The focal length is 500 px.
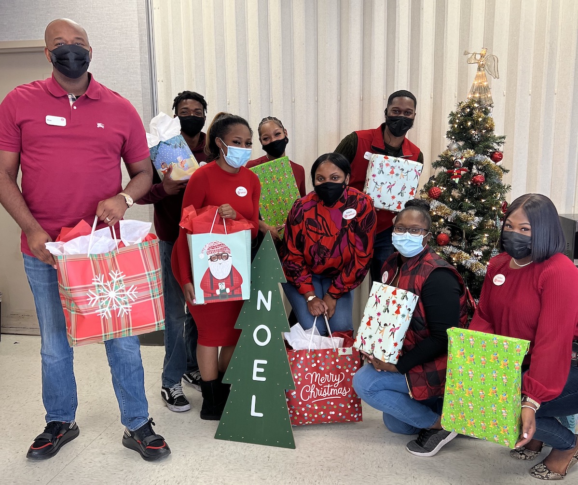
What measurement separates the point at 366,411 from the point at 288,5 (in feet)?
9.44

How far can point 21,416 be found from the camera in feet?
8.94

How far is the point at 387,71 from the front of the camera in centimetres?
373

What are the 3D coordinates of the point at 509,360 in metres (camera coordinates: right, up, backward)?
(0.81, -0.43, -1.83)

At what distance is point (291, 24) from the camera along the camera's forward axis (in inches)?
147

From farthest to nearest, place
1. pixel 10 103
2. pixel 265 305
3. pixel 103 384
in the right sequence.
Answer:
pixel 103 384, pixel 265 305, pixel 10 103

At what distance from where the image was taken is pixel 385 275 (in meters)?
2.42

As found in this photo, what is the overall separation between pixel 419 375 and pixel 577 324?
2.21 feet

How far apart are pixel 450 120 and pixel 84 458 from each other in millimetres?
2847

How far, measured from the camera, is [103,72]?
3.86 metres

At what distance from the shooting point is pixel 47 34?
79.4 inches

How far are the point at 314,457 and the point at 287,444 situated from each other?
151mm

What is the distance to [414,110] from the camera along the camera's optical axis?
3.06 meters

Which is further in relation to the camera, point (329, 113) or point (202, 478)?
point (329, 113)

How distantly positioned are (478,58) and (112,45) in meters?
2.72

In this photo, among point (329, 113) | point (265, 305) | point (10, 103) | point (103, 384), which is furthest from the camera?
point (329, 113)

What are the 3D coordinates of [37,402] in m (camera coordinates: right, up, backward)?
(-1.45, -0.92, -2.89)

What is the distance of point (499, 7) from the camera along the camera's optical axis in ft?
11.6

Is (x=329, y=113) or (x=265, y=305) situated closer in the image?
(x=265, y=305)

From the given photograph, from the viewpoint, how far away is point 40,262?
214 centimetres

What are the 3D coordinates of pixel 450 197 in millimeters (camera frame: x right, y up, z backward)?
(1031, 290, -3203)

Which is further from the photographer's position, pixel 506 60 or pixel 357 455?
pixel 506 60

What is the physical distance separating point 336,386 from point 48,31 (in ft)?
6.74
